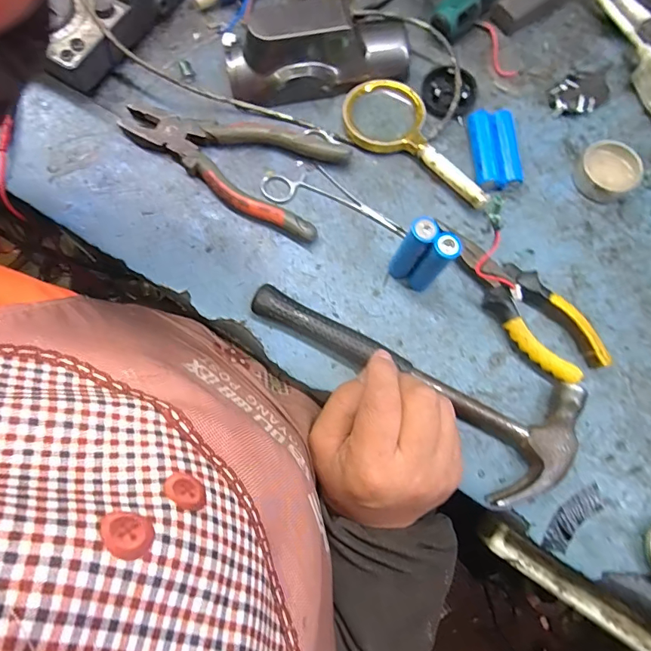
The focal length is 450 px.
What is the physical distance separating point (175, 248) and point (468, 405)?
0.26m

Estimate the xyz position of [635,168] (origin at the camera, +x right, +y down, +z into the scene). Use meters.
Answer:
(0.255, -0.129, 0.369)

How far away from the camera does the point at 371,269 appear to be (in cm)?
36.2

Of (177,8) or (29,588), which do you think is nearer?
(29,588)

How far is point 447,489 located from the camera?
0.912 ft

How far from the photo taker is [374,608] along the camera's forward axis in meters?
0.28

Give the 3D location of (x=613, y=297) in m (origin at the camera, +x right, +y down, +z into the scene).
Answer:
(0.228, -0.022, 0.355)

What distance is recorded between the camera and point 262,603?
0.17 m

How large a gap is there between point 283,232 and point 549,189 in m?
0.23

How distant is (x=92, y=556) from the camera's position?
0.13 metres

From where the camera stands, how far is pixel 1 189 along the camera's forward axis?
380 mm

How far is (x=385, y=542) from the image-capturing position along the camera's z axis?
291mm

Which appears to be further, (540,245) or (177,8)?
(177,8)

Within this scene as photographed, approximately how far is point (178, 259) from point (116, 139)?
5.00 inches

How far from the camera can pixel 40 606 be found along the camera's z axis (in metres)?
0.11

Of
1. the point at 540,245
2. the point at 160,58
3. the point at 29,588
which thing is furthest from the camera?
the point at 160,58

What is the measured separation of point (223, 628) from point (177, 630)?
0.77 inches

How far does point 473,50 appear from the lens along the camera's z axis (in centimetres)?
41.8

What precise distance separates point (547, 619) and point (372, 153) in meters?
1.12

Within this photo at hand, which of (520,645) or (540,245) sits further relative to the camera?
(520,645)

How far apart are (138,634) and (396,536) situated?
20.2 centimetres

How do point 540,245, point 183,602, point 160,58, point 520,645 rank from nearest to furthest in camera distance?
point 183,602 < point 540,245 < point 160,58 < point 520,645

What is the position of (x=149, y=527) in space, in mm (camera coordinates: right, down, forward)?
(-57, 65, 145)
